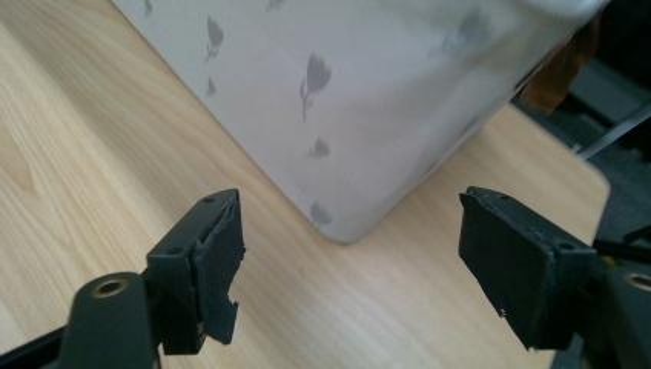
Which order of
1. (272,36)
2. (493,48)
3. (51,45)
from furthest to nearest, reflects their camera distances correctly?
(51,45), (272,36), (493,48)

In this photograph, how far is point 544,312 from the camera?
6.7 centimetres

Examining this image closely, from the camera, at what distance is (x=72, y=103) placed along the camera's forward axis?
25.9 cm

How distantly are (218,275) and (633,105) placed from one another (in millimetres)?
1820

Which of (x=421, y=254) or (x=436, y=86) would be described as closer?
(x=436, y=86)

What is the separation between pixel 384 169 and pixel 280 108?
3.12 inches

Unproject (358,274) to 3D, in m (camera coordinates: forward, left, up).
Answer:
(0.249, -0.025, -0.067)

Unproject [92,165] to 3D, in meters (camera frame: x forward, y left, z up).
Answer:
(0.236, 0.166, 0.014)

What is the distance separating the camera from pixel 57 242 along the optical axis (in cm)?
20.4

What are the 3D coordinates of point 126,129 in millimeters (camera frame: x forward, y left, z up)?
(259, 155, 42)

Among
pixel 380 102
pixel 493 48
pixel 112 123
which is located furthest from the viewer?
pixel 112 123

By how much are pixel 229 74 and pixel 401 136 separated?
0.451 feet

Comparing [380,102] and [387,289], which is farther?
[387,289]

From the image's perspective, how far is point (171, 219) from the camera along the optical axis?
9.15 inches

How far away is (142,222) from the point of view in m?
0.226

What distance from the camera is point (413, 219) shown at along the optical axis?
0.952 ft

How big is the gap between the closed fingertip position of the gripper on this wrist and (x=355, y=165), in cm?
8.3

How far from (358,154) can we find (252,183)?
11.0 centimetres

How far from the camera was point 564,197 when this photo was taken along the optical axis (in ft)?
1.187

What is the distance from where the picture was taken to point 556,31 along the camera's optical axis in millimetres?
114

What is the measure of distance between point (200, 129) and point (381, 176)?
168mm

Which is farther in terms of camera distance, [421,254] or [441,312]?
[421,254]

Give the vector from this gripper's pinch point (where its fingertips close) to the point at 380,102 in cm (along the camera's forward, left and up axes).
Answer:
(4.7, -1.7, 4.6)

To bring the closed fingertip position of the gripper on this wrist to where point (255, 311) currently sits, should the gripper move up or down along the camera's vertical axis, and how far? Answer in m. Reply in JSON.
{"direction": "down", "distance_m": 0.076}

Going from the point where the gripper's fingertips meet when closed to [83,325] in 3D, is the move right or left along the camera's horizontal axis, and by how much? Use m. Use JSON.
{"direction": "left", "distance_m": 0.048}

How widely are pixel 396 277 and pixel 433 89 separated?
16.0 centimetres

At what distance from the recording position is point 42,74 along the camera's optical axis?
26.5 centimetres
